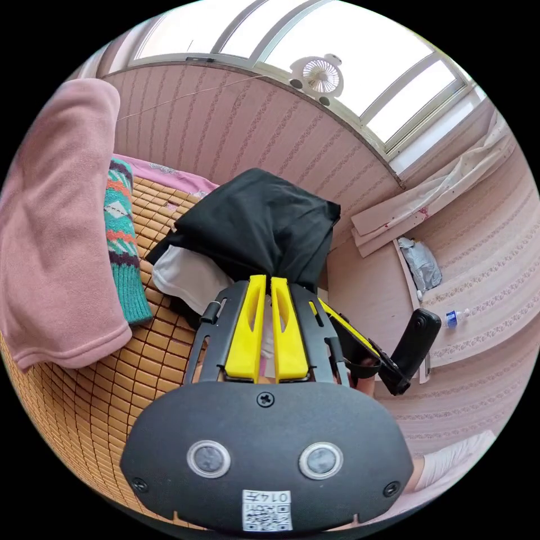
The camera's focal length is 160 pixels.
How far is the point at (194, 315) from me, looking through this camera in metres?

0.249

